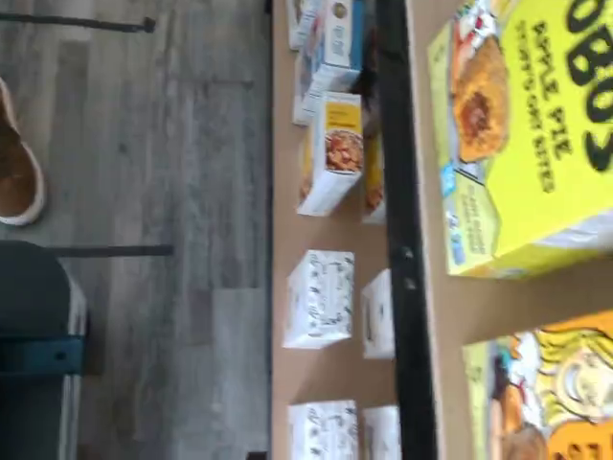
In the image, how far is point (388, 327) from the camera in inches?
34.52

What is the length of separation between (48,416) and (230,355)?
415mm

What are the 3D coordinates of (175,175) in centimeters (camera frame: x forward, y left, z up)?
(109.9, 26.4, 12.3)

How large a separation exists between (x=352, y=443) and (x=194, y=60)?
0.813 meters

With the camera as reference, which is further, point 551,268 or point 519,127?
point 551,268

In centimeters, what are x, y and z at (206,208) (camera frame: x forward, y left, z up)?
(109.3, 20.5, 6.1)

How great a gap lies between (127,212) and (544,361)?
92.9cm

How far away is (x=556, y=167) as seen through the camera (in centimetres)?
24.6

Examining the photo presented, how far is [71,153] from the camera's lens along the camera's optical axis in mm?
1070

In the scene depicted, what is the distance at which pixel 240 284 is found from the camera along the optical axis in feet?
3.493

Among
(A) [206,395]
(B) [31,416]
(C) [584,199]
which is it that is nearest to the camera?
(C) [584,199]

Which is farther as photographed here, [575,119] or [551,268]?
[551,268]

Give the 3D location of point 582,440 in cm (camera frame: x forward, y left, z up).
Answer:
(21.6, -10.0, -7.4)

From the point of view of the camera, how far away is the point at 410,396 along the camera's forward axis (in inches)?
13.87

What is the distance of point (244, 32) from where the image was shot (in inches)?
48.38

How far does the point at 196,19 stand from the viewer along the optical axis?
3.972 ft

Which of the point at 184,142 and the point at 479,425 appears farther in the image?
the point at 184,142

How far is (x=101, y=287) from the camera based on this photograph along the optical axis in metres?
1.009

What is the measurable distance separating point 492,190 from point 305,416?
1.840 ft

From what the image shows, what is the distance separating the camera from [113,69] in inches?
44.76

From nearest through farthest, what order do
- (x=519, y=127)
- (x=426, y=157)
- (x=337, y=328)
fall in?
1. (x=519, y=127)
2. (x=426, y=157)
3. (x=337, y=328)

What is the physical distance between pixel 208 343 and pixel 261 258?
186mm

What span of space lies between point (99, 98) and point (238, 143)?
276mm
